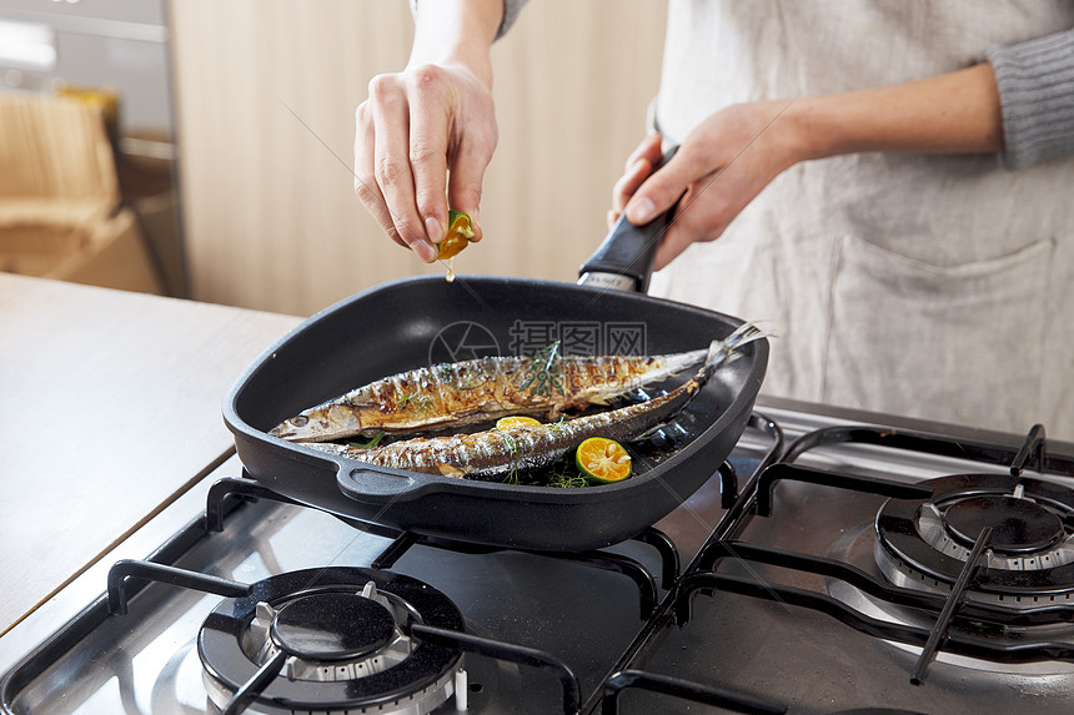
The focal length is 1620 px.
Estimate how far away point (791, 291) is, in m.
1.349
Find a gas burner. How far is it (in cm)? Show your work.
Pixel: (332, 643)
Edge pixels: (197, 643), (460, 650)
Apparent size = √((460 - 197)² + (650 - 643)²) = 263 px
True size ≈ 12.4 cm
Distance from the camera = focal length × true size / apparent size = 1620 × 12.4 / 263 = 76.4 cm
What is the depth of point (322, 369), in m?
1.007
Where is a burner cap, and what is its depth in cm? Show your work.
Pixel: (332, 627)
Edge pixels: (271, 628), (394, 625)
Apparent size = √((394 - 271)² + (628 - 625)²) = 123 px
True size ≈ 5.8 cm
Distance from the camera = focal length × true size / apparent size = 1620 × 5.8 / 123 = 76.4 cm
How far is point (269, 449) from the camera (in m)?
0.824
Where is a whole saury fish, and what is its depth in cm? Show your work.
Pixel: (546, 436)
Edge pixels: (314, 447), (763, 335)
Apparent size = √((763 - 314)² + (447 - 335)²) = 463 px
True size ≈ 26.6 cm
Distance from the camera = focal length × true size / apparent size = 1620 × 26.6 / 463 = 93.1 cm
